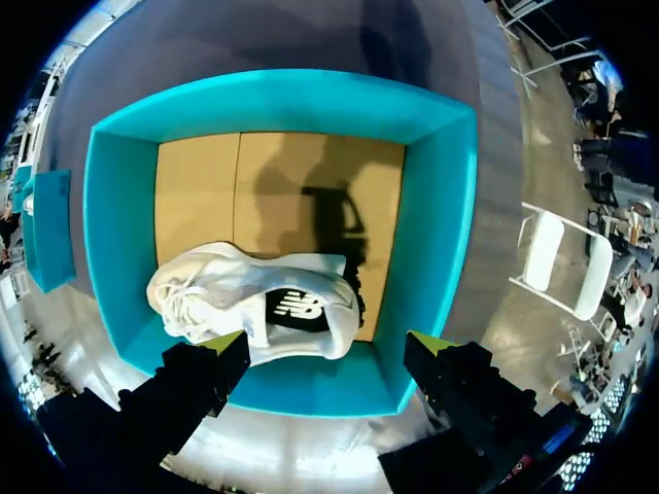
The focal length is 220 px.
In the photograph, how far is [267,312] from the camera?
0.242 metres

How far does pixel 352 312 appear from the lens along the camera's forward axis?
0.621ft

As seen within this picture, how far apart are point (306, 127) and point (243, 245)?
16.6cm

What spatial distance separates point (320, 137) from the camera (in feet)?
0.783

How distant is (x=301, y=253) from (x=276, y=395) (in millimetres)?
174

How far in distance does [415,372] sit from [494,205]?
12.31 inches

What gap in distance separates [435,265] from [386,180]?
13.2 cm

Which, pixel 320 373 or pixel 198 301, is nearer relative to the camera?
pixel 198 301

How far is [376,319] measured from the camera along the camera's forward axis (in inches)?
11.78

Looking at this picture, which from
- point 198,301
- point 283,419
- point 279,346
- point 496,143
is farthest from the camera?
point 283,419

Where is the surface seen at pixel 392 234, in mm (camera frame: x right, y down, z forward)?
(83, -23, 269)

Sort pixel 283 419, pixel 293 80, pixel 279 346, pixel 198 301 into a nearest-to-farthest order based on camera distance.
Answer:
pixel 293 80, pixel 198 301, pixel 279 346, pixel 283 419

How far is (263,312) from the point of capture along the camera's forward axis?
18.2cm

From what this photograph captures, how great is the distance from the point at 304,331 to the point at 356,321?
7.3 centimetres

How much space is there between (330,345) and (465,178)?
182 millimetres

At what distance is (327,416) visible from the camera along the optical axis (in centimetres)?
17.8

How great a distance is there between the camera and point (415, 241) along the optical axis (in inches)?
8.20

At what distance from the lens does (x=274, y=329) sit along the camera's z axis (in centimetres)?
23.3

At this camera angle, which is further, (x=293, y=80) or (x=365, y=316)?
(x=365, y=316)

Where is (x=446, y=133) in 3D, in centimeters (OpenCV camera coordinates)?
(10.1, -10.1, 14.5)

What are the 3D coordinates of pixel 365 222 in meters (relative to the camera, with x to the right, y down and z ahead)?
(0.046, -0.036, 0.265)

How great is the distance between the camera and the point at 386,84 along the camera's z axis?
0.108 meters
